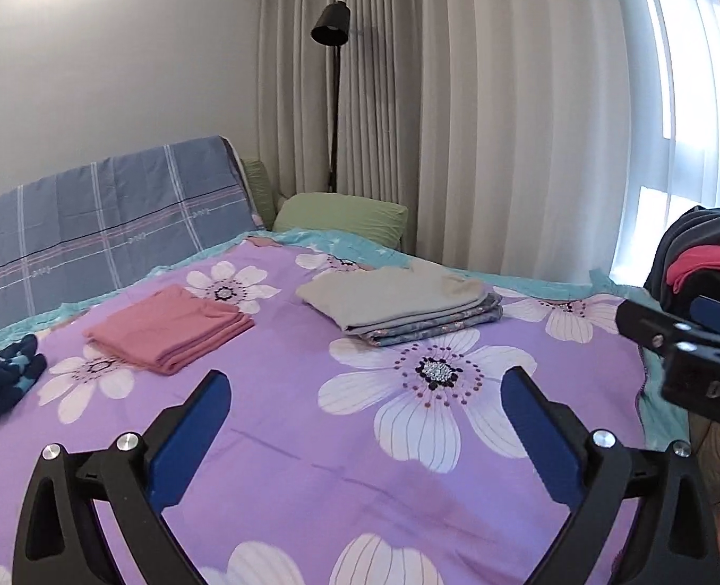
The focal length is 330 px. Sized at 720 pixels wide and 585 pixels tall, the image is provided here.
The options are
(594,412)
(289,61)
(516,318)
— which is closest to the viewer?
(594,412)

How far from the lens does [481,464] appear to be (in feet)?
0.78

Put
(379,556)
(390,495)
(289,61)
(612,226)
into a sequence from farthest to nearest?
(289,61) → (612,226) → (390,495) → (379,556)

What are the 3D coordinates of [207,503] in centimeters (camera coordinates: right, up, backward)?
(-12.5, -17.4, -20.5)

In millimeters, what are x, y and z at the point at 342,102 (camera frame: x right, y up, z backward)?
(-73, 730, -1109)

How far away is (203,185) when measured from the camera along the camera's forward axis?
108.3 cm

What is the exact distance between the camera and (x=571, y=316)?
430 millimetres

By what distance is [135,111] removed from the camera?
3.153 ft

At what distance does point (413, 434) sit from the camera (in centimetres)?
26.9

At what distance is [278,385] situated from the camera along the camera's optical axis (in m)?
0.33

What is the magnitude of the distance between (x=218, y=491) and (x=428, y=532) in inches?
6.69

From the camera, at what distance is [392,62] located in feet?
2.94

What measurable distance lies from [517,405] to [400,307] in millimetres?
326

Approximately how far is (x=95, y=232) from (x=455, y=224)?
47.95 inches

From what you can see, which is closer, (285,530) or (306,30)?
(285,530)

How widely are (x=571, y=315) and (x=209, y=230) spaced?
1.09 metres

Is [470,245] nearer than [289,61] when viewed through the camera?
Yes

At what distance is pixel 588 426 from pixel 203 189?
1.27 meters

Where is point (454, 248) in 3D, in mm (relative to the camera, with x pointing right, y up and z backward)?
(326, 152, -1093)

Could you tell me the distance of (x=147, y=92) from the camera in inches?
38.33

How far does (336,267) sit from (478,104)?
0.70 m

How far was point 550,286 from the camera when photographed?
1.871 ft
